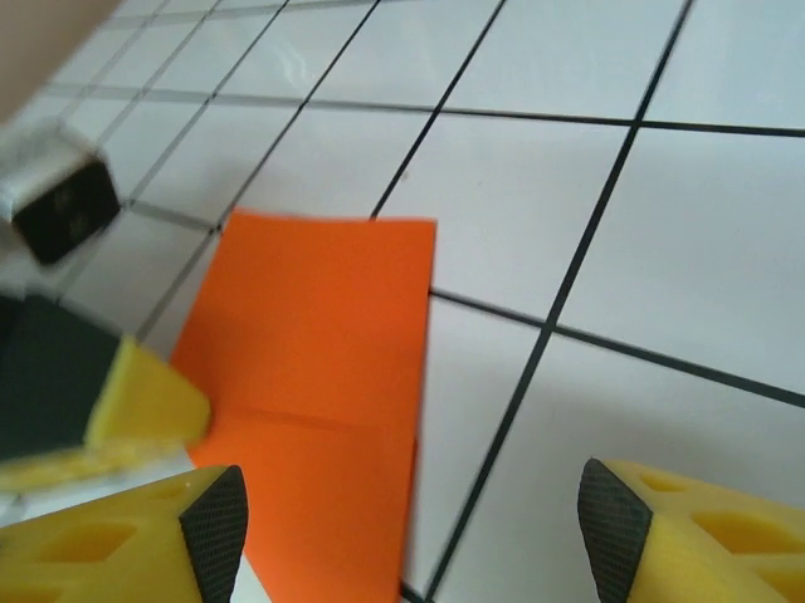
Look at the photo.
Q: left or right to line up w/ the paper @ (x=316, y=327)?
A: Left, I think.
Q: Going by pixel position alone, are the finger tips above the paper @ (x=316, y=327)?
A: No.
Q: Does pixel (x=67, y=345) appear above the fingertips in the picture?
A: Yes.
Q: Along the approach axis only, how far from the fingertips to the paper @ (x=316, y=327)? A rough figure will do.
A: 12cm forward.
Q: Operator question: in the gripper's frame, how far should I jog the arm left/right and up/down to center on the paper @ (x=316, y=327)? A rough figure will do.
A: Move 4cm left and 3cm down.
